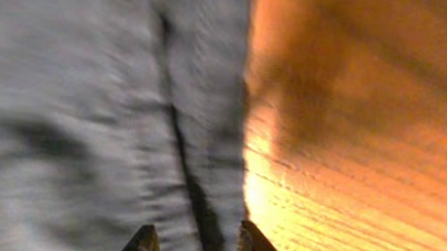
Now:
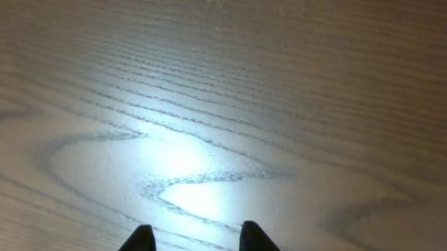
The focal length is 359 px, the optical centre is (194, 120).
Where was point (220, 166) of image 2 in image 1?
out of view
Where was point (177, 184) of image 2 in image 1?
out of view
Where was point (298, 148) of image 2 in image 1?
out of view
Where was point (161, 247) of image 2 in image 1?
out of view
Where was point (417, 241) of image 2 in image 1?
out of view
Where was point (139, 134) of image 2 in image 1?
out of view
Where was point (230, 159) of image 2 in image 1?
out of view
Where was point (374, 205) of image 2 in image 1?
out of view
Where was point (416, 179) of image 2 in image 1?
out of view
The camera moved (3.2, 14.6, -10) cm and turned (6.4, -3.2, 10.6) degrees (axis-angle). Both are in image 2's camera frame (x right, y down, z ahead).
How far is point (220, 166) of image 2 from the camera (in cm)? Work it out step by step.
Match in image 1: out of view, so can't triangulate
Depth ≈ 26.4 cm
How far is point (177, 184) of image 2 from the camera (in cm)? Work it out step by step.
Match in image 1: out of view, so can't triangulate
Depth ≈ 27.5 cm
